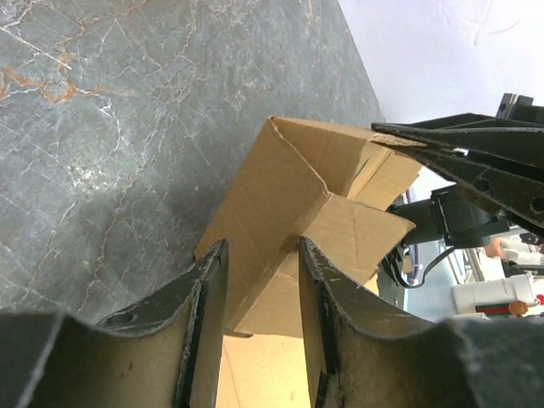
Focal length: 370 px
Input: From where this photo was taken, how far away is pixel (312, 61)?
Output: approx. 463 mm
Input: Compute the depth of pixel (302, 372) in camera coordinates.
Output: approx. 274 mm
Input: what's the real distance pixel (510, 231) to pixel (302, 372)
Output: approx. 378 mm
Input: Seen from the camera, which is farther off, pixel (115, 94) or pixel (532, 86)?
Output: pixel (532, 86)
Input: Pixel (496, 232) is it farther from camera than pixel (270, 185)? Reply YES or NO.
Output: YES
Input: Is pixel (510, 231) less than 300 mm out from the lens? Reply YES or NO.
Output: NO
